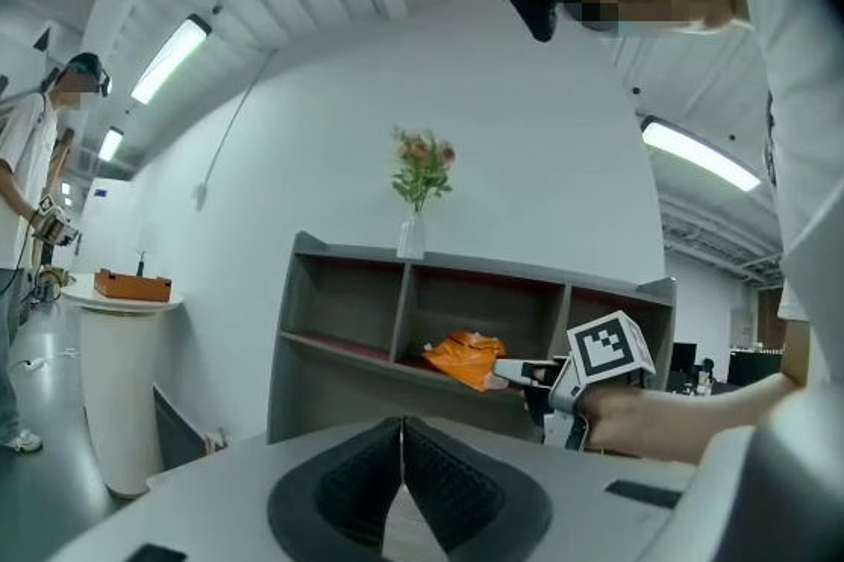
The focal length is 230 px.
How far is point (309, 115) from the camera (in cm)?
81.3
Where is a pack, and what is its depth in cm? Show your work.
Position in the image: (464, 359)
Endpoints: (454, 380), (470, 332)
Apparent size = sqrt((470 - 454)**2 + (380 - 332)**2) = 51 px
Physical size ~ 10.0 cm
Distance = focal length * physical size / apparent size = 230 * 10.0 / 51 = 45.1 cm
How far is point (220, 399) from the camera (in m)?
0.813
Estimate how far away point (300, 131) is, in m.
0.815
